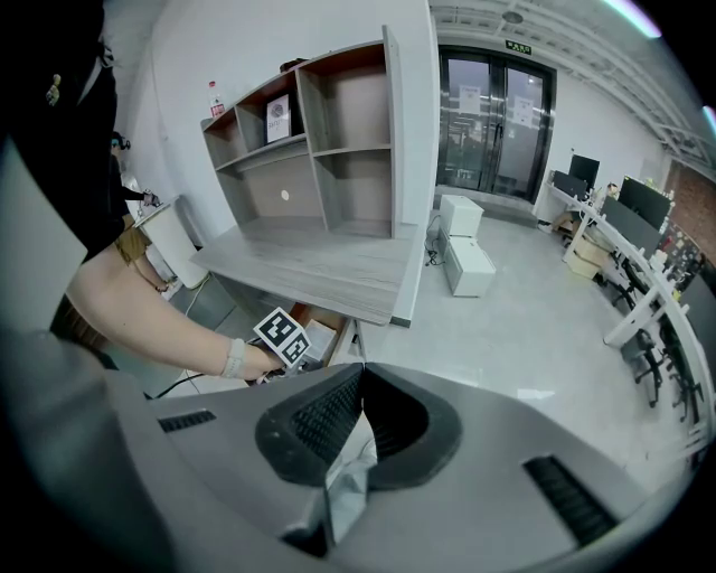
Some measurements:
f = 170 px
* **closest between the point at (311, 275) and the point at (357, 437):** the point at (311, 275)
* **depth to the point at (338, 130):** 0.48 m
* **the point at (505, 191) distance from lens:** 2.31 m
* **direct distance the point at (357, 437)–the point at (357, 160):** 1.23 m
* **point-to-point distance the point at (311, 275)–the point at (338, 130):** 0.52 m
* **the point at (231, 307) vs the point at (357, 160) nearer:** the point at (357, 160)
